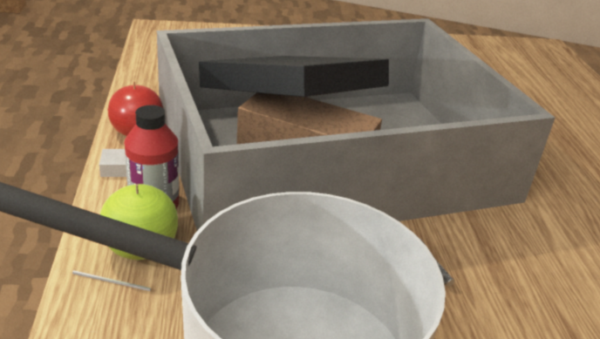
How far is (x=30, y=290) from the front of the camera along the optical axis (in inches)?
70.42

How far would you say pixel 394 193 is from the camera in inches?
27.97

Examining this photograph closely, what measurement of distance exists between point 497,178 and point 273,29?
0.355m

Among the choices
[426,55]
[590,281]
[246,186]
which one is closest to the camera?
[246,186]

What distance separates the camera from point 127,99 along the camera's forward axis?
31.30 inches

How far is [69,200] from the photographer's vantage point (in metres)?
2.139

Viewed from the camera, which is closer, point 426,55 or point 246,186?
point 246,186

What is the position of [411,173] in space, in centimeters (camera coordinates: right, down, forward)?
(12.1, 0.5, 70.2)

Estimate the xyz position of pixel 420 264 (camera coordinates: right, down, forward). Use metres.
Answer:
(0.099, 0.078, 0.530)

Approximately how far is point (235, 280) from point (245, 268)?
1.4cm

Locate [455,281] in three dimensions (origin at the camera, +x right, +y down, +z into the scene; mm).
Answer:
(160, 115, 664)

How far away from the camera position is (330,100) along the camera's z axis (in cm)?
96.4

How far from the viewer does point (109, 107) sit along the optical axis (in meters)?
0.806

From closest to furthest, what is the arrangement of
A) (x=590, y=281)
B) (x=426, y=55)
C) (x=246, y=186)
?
1. (x=246, y=186)
2. (x=590, y=281)
3. (x=426, y=55)

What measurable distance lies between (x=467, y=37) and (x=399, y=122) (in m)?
0.400

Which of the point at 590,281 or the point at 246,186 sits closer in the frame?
the point at 246,186

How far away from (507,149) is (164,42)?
434mm

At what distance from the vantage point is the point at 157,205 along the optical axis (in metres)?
0.618

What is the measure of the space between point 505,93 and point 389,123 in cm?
18.3

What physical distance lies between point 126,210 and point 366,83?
304mm

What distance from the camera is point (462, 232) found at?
2.403 feet

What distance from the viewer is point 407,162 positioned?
69.1cm
